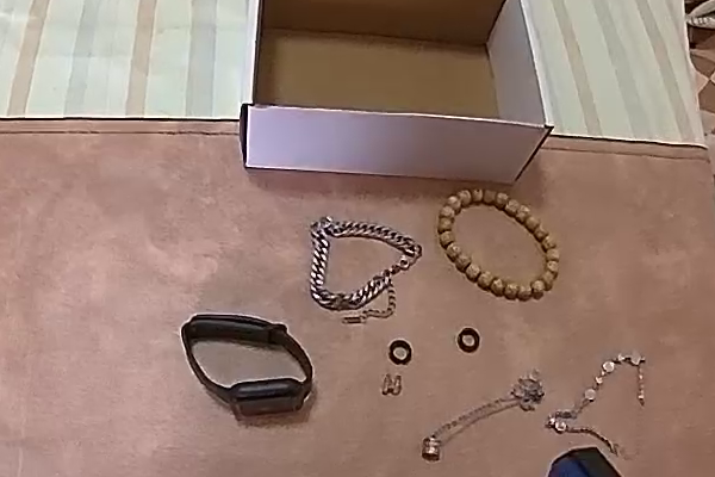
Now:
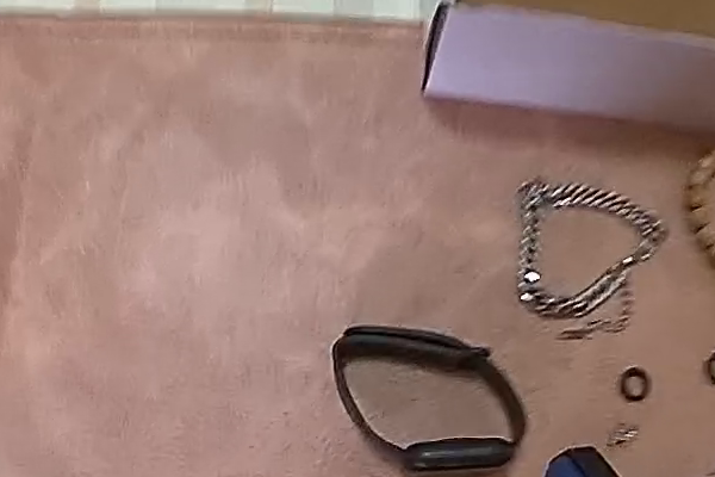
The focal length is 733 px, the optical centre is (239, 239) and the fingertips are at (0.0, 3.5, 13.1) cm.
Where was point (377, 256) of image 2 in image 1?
[212, 274]
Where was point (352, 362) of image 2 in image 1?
[197, 342]
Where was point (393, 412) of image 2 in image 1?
[225, 371]
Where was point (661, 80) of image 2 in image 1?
[409, 145]
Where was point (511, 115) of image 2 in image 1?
[308, 176]
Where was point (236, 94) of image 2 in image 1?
[118, 171]
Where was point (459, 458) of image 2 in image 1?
[262, 392]
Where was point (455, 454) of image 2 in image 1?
[260, 390]
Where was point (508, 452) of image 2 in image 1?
[301, 393]
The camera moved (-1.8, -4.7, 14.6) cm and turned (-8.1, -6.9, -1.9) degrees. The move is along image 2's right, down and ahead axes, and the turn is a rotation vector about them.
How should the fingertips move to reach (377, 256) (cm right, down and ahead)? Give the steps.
Match in image 1: (212, 274)
Lens distortion: small
Without the rotation = (212, 274) rotated by (8.1, 6.9, 1.9) degrees = (301, 171)
Parallax in y = 171 − 256 = -85 px
Pixels from centre = 171 − 239 = -68 px
Depth = (focal length × move down − pixels from centre × move ahead) ÷ parallax = (733 × (-4.7) − (-68) × 14.6) ÷ (-85) = (-3445.1 − (-992.8)) ÷ (-85) = -2452.3 ÷ (-85) = 28.9 cm
Right of the camera = (x − centre x) × depth ÷ focal length = (377 − 239) × 28.9 ÷ 733 = 5.4 cm
Down from the camera = (y − centre y) × depth ÷ focal length = (256 − 239) × 28.9 ÷ 733 = 0.7 cm
Offset = (right, down, depth) − fingertips = (5.4, 0.7, 28.9) − (0.0, 3.5, 13.1) = (5.4, -2.8, 15.8) cm
Between the fingers? no
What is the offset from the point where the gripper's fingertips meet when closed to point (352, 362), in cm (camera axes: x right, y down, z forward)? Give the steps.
Match in image 1: (197, 342)
Lens distortion: small
Without the rotation = (197, 342) rotated by (8.1, 6.9, 1.9) degrees = (284, 238)
Parallax in y = 238 − 362 = -124 px
Pixels from centre = 238 − 239 = -1 px
Depth = (focal length × move down − pixels from centre × move ahead) ÷ parallax = (733 × (-4.7) − (-1) × 14.6) ÷ (-124) = (-3445.1 − (-14.6)) ÷ (-124) = -3430.5 ÷ (-124) = 27.7 cm
Right of the camera = (x − centre x) × depth ÷ focal length = (352 − 239) × 27.7 ÷ 733 = 4.3 cm
Down from the camera = (y − centre y) × depth ÷ focal length = (362 − 239) × 27.7 ÷ 733 = 4.6 cm
Offset = (right, down, depth) − fingertips = (4.3, 4.6, 27.7) − (0.0, 3.5, 13.1) = (4.3, 1.1, 14.6) cm
Between the fingers? no
